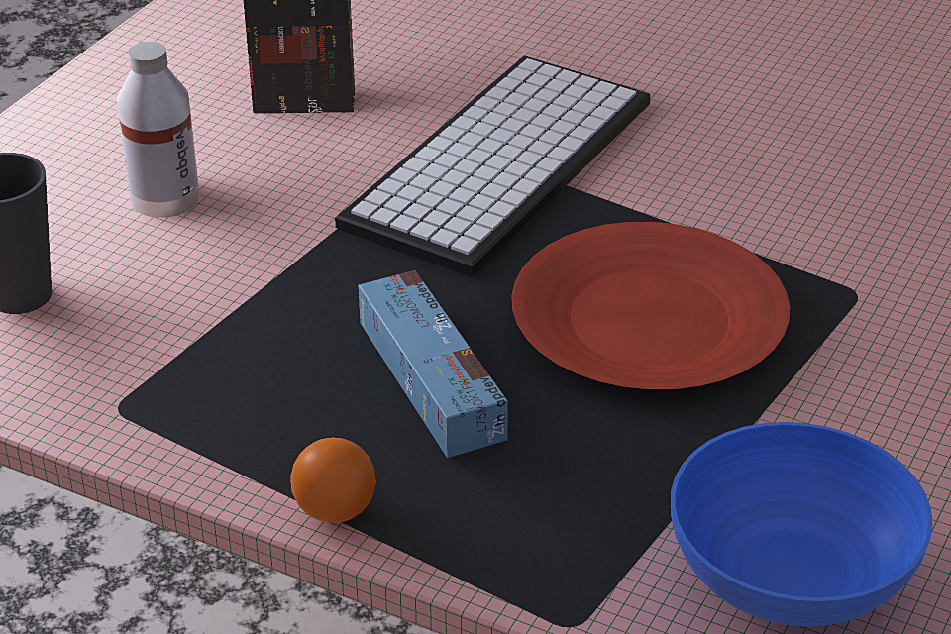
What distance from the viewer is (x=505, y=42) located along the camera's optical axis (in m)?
1.826

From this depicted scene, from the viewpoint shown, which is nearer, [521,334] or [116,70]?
[521,334]

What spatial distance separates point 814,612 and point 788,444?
0.517 feet

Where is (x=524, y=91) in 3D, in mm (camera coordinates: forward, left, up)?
(1721, -43, 198)

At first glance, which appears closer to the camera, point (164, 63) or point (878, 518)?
point (878, 518)

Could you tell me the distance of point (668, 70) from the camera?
1.783m

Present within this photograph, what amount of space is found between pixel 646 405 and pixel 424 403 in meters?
0.161

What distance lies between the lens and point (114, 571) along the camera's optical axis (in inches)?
92.13

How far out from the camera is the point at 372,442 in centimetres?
137.9

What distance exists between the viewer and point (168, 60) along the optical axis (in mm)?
1801

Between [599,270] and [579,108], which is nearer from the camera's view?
[599,270]

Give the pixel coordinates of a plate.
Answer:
(650, 305)

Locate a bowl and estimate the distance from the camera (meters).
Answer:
[799, 522], 1.304 meters

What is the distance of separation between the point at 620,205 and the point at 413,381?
305 millimetres

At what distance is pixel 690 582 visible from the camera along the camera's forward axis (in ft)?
4.162

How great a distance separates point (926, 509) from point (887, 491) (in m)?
0.049

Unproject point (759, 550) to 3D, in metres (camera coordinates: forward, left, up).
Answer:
(1.286, -0.187, -0.153)

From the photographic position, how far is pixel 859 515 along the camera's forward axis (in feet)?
4.239

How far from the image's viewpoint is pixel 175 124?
61.23 inches
